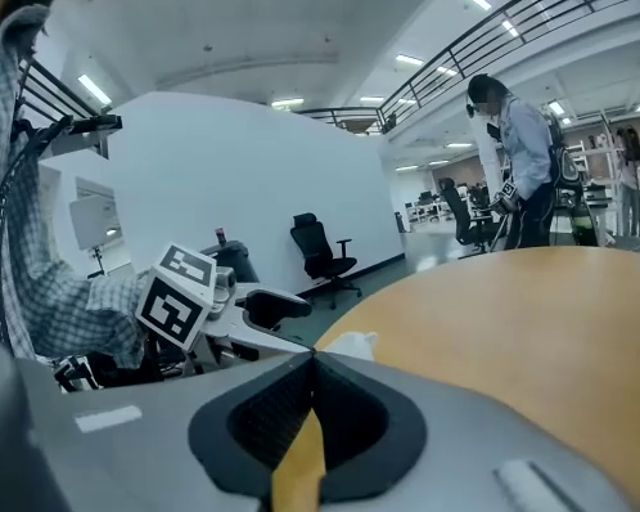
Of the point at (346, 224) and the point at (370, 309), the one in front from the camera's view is the point at (370, 309).
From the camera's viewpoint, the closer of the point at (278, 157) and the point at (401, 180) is the point at (278, 157).
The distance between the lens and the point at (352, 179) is 8.5 ft.
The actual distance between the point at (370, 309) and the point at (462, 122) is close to 13.9 ft.
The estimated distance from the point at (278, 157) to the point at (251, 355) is 8.0 ft.
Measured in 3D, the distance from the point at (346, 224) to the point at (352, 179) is 2.2 ft.
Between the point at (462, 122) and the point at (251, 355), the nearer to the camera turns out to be the point at (251, 355).
